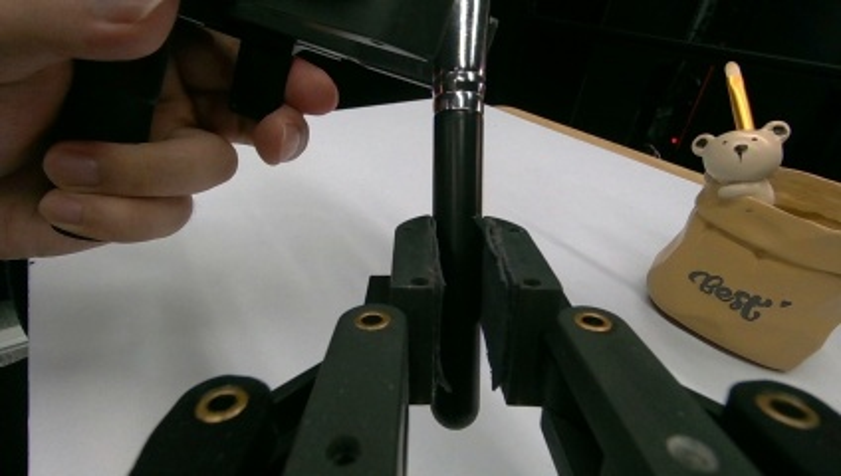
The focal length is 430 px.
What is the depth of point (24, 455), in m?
0.148
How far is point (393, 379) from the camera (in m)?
0.055
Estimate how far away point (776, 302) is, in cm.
18.8
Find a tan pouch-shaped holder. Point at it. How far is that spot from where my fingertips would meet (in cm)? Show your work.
Where the fingertips would meet: pixel (454, 262), depth ≈ 11.2 cm
Tan pouch-shaped holder: pixel (746, 272), depth ≈ 19.2 cm
Forward = object depth − fingertip depth = 19.2 − 11.2 = 8.0 cm
Right of the fingertips ≈ 13.8 cm
Down from the fingertips ≈ 0.9 cm
Straight-line distance = √(forward² + right² + down²) = √(8.0² + 13.8² + 0.9²) = 16.0 cm
